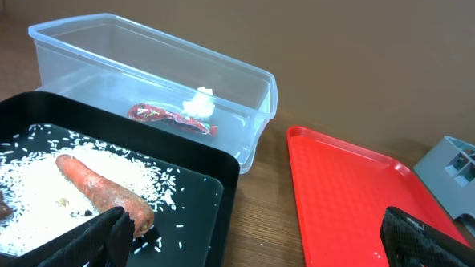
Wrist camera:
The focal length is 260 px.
1. Closer to the TCP: the carrot @ (107, 195) or the black tray @ (36, 107)?
the carrot
